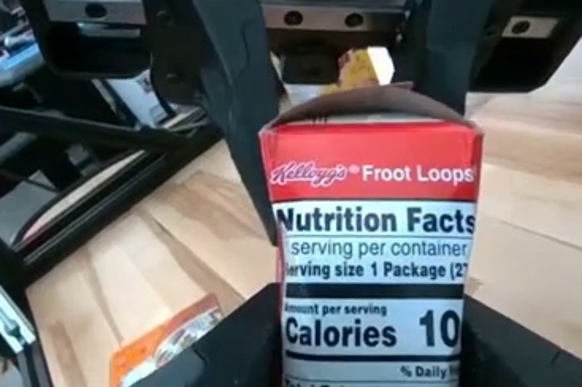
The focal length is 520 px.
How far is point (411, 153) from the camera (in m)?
0.085
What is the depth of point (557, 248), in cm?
27.1
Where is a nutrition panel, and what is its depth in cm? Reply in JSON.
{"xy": [371, 279], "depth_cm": 8.4}
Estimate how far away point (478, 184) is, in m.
0.085
